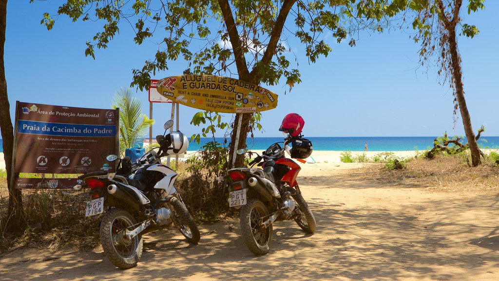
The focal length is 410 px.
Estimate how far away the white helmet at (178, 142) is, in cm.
547.7
